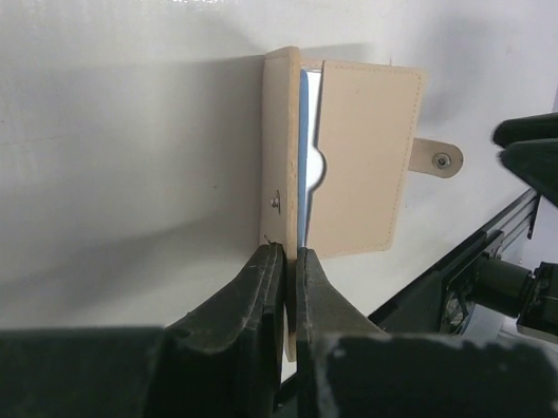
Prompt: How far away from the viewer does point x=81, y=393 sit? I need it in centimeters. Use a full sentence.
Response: Seen from the camera, point x=81, y=393 lies at a depth of 3.1 centimeters.

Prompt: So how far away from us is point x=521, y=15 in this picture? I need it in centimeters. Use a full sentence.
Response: The camera's distance to point x=521, y=15 comes out to 40.3 centimeters.

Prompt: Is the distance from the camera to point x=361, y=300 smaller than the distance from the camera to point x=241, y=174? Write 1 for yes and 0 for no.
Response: 0

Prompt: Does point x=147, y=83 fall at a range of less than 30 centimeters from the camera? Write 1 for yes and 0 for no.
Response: 1

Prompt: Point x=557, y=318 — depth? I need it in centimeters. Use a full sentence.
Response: The scene depth at point x=557, y=318 is 41.0 centimeters.

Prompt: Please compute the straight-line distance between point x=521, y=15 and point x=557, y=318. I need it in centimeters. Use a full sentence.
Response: The vector from point x=521, y=15 to point x=557, y=318 has a length of 31.8 centimeters.

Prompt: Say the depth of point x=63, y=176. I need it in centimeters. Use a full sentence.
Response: The distance from the camera to point x=63, y=176 is 13.3 centimeters.

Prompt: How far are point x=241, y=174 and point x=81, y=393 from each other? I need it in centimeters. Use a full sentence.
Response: The real-world distance between point x=241, y=174 and point x=81, y=393 is approximately 15.9 centimeters.

